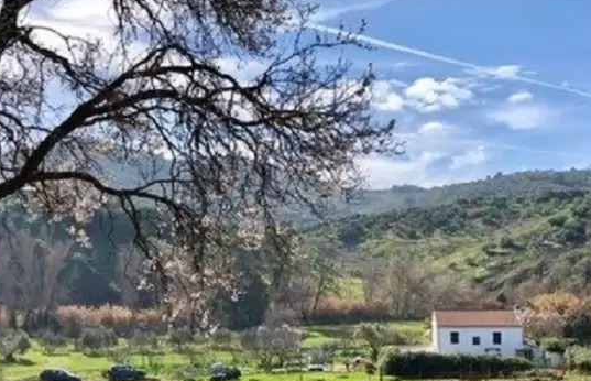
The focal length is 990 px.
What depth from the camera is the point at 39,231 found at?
27788mm

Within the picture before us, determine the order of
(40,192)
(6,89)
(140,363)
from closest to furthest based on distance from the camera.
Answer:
(6,89) < (40,192) < (140,363)

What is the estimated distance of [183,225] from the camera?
12.6 meters

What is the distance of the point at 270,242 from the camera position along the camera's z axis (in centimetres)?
1268

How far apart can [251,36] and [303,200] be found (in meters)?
2.13

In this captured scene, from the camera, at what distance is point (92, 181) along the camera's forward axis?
40.1ft

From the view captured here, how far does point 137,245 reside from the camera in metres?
13.0

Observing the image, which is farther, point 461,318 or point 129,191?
point 461,318

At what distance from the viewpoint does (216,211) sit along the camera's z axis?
12556 millimetres

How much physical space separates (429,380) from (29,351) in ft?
131

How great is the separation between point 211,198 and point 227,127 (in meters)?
1.06

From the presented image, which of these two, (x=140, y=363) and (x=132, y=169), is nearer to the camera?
(x=132, y=169)

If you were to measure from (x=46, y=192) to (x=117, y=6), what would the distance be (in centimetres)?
282

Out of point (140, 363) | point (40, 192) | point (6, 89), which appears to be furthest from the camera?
point (140, 363)

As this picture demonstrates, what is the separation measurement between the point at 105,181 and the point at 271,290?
25.6 feet

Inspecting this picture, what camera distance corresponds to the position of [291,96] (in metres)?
11.4

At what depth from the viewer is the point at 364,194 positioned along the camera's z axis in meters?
12.5

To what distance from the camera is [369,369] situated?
55.9 metres

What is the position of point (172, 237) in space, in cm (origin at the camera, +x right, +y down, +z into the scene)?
(-162, 61, 1298)

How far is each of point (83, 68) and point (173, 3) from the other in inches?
55.3

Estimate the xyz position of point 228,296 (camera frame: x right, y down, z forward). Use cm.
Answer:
(-102, 162, 1504)

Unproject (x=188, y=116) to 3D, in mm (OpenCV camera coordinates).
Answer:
(-1272, -884, 11827)
